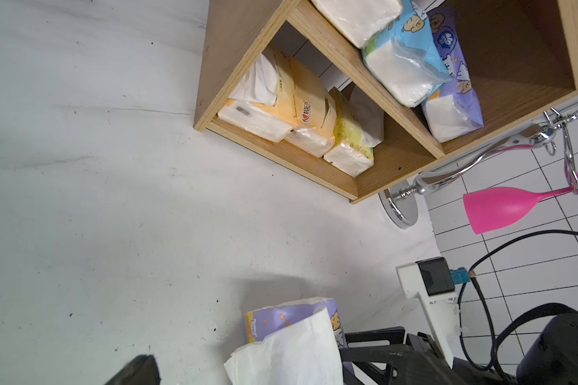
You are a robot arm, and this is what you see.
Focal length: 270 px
**Question:** tool tip to the purple pack at <264, 321>, distance please
a: 3 inches
b: 6 inches
**Answer:** b

